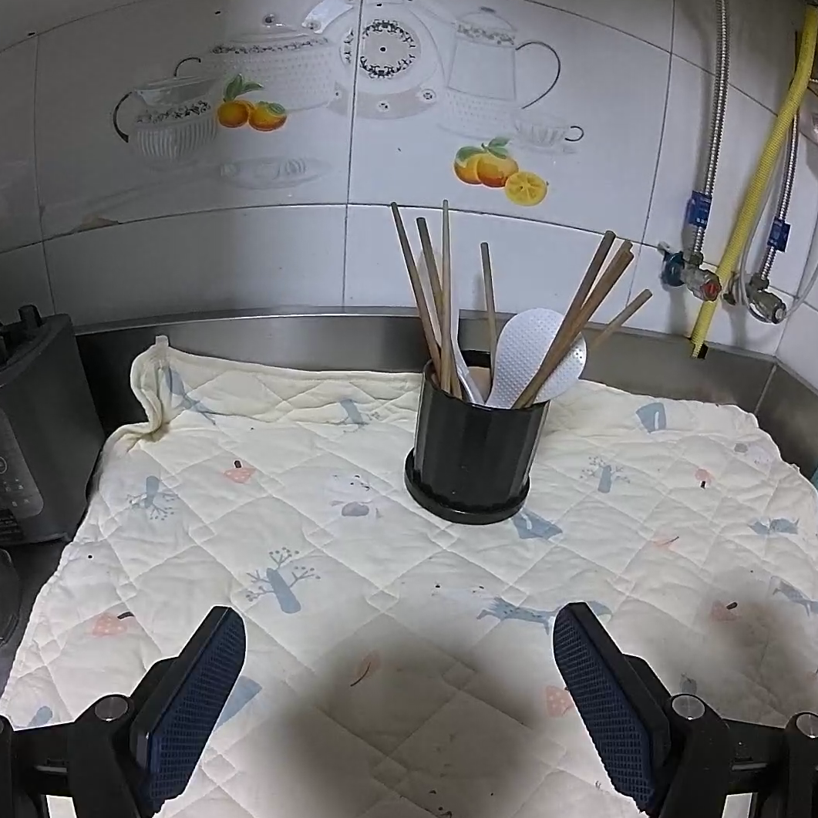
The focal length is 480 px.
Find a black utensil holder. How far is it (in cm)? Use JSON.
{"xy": [470, 458], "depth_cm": 35.7}
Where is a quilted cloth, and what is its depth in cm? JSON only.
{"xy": [402, 775], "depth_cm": 23.0}
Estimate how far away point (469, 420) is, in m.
0.338
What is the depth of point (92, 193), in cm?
33.4
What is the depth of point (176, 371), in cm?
44.0
